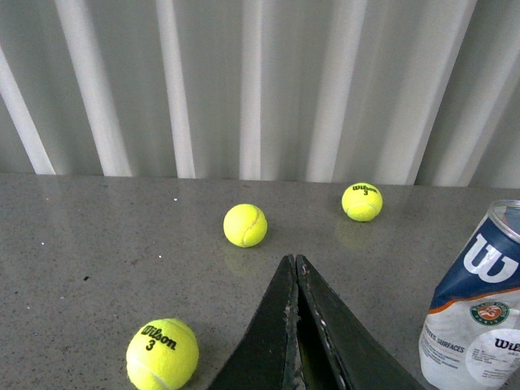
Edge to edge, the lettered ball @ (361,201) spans 2.7 in.
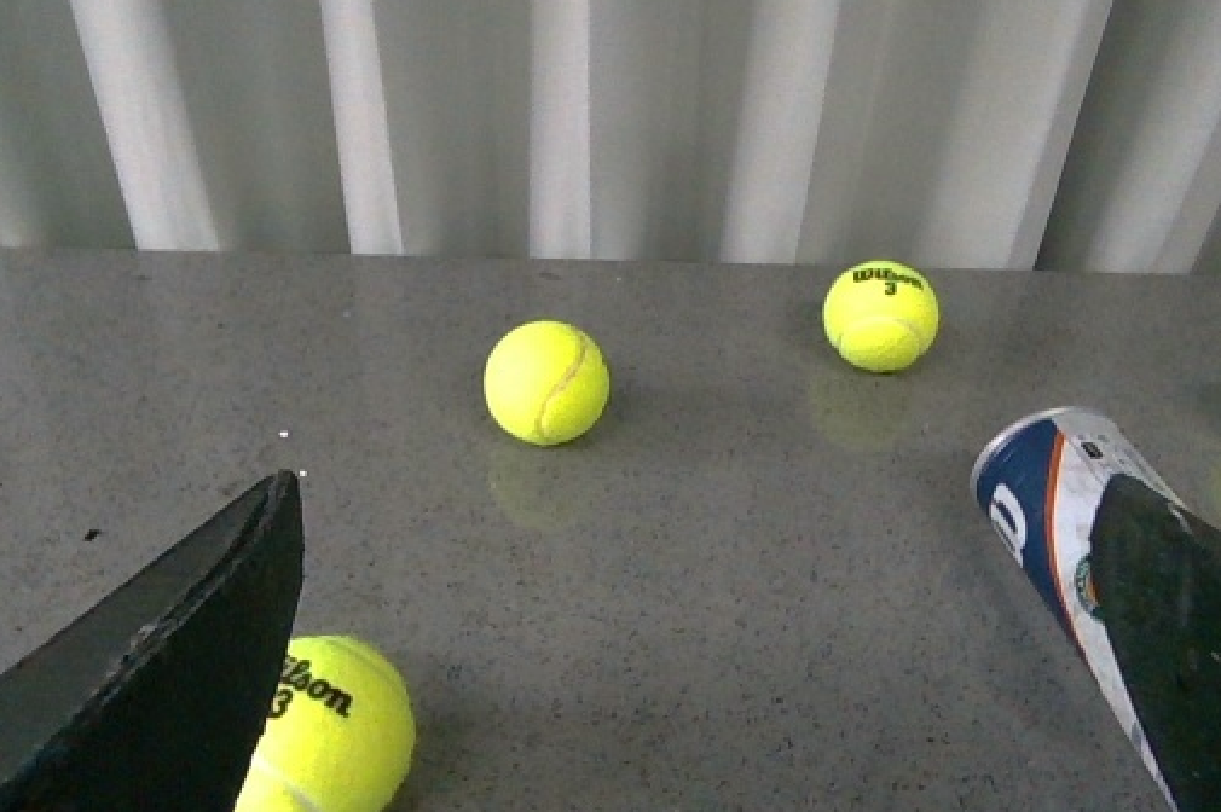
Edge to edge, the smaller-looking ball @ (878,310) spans 2.7 in.
